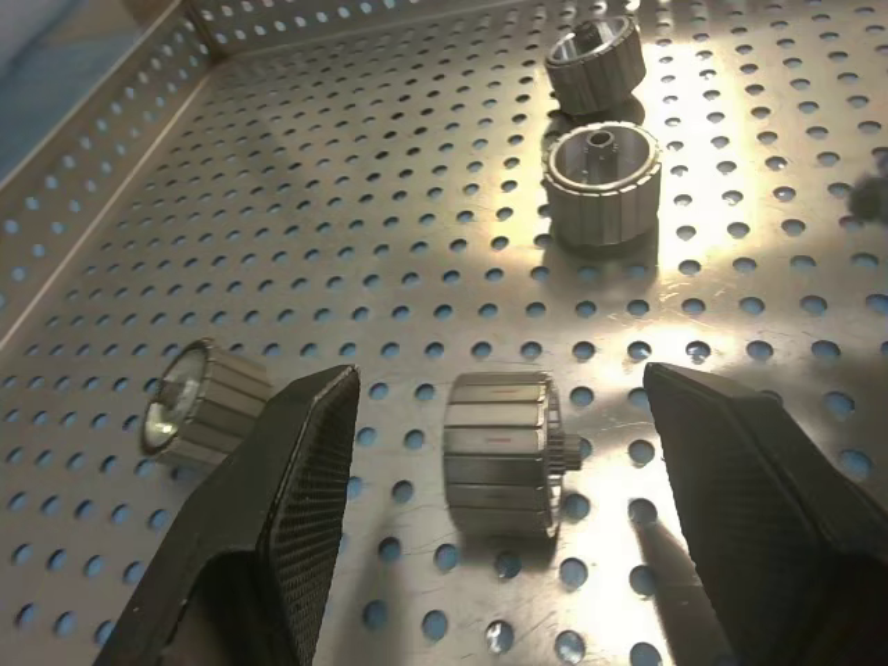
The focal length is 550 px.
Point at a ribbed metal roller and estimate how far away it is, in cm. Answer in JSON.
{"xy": [208, 401], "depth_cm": 14.4}
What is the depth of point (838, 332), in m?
0.136
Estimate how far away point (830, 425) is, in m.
0.124
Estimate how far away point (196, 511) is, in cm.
6.4
